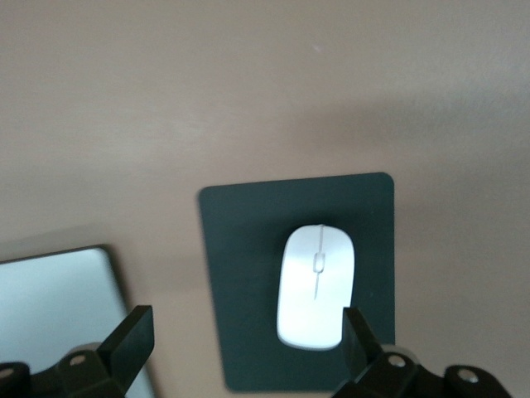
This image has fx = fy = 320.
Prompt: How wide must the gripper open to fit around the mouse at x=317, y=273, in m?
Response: 0.058m

